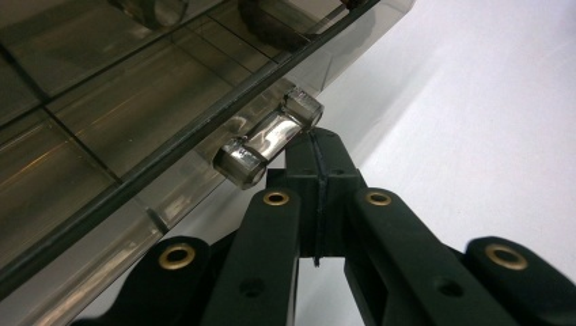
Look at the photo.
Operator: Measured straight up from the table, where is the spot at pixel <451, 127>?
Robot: 0.000 meters.
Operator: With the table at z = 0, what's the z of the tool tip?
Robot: 0.024 meters.
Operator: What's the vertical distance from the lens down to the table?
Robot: 0.119 meters.
